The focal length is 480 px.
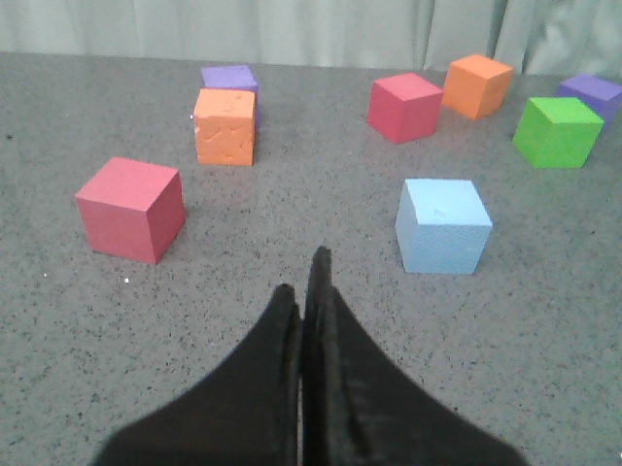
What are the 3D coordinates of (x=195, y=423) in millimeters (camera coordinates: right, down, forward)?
(-15, 27, 60)

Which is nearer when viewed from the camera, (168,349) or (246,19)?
(168,349)

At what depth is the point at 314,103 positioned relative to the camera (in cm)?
64.9

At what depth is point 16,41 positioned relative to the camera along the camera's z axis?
718mm

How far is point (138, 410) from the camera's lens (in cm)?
30.7

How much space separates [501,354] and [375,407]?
12.75 inches

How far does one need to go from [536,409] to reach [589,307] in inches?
4.64

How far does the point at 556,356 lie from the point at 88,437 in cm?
32.4

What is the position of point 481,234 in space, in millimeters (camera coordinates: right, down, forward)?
(136, 19, 384)

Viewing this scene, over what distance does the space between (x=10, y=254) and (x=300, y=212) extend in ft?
0.83

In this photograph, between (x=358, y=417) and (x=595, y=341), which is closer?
(x=358, y=417)

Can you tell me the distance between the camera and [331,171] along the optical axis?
52.3 centimetres

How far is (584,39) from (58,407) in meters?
0.83

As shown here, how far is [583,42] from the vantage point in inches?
29.46

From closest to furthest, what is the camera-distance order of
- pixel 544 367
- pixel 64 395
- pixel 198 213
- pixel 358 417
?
pixel 358 417 → pixel 64 395 → pixel 544 367 → pixel 198 213

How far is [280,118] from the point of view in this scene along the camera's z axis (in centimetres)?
60.7

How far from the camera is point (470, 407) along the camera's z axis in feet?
1.05

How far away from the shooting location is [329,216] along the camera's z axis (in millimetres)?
462

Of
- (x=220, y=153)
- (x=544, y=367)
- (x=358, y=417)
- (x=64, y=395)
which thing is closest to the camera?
(x=358, y=417)

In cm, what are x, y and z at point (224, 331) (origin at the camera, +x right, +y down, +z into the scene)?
(-6.5, 8.9, 35.5)

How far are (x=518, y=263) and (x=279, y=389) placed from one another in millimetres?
404

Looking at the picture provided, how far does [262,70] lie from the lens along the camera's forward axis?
72.2 centimetres

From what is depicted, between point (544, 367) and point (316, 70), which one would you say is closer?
point (544, 367)
